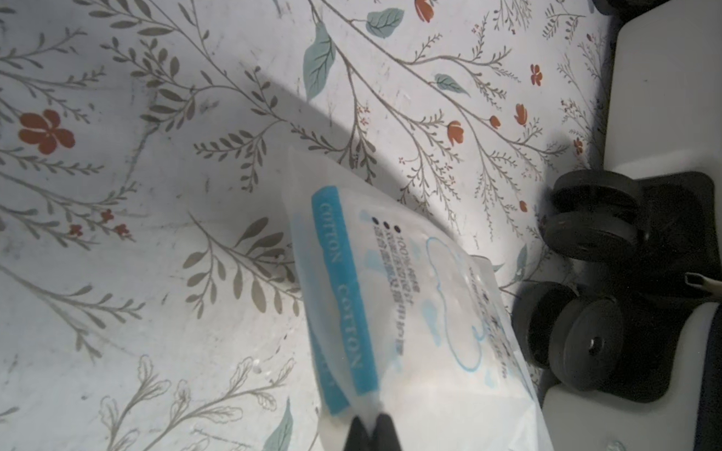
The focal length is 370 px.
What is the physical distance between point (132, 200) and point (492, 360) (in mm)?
148

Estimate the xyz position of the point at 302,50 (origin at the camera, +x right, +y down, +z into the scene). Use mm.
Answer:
(-28, -81, 183)

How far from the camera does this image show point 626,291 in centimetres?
28.0

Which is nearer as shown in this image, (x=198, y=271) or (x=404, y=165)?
(x=198, y=271)

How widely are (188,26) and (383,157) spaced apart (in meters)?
0.107

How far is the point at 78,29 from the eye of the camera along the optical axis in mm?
137

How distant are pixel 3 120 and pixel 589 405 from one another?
31.7cm

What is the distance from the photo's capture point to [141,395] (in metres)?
0.140

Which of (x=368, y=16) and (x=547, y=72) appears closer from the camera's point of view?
(x=368, y=16)

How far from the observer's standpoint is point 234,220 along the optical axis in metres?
0.161

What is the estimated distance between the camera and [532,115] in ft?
0.926

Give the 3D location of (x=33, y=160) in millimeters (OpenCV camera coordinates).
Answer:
(-111, -21, 128)

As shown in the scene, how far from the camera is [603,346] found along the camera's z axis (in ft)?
0.750

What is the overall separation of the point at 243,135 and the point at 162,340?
0.085 m

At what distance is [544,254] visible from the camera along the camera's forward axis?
0.920ft

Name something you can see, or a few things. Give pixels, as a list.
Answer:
- white cotton-pad packet (419, 328)

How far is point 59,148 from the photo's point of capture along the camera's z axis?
132 mm

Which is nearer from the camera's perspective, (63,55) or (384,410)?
(384,410)
